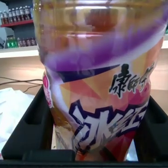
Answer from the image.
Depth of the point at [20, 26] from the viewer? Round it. 1.9 m
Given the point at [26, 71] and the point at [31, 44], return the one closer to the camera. the point at [26, 71]
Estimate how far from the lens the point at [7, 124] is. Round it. 0.3 m
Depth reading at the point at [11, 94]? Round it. 0.4 m
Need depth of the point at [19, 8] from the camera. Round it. 1.8 m
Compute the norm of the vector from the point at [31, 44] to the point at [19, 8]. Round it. 0.4 m
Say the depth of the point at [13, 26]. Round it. 2.0 m
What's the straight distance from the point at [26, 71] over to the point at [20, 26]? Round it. 1.6 m
